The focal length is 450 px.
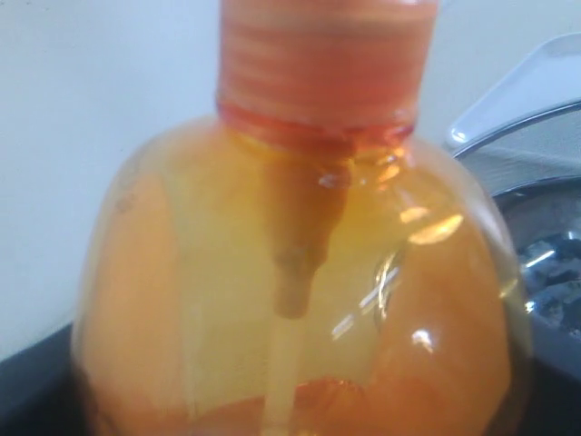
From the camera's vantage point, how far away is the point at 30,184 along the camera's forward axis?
1.450 ft

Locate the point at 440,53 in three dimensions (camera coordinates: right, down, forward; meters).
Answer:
(0.194, -0.184, 0.574)

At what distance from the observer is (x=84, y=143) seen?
0.459 m

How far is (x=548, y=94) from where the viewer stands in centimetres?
39.5

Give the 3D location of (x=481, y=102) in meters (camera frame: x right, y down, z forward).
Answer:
(0.187, -0.092, 0.435)

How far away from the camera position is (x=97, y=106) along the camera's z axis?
45.6cm

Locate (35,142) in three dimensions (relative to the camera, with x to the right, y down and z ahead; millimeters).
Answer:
(-243, -54, 434)

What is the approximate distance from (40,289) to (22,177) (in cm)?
12.1

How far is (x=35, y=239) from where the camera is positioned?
0.457 m

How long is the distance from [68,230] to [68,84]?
0.490 ft

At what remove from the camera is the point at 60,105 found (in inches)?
17.20

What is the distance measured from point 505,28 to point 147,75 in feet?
1.392

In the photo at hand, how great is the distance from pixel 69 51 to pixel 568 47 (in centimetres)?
48.2

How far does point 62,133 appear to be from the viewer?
0.445 metres

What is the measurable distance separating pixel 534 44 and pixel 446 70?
0.091 meters

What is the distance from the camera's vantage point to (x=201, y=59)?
50.1 cm

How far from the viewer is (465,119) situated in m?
0.424

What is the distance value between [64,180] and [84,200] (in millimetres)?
29
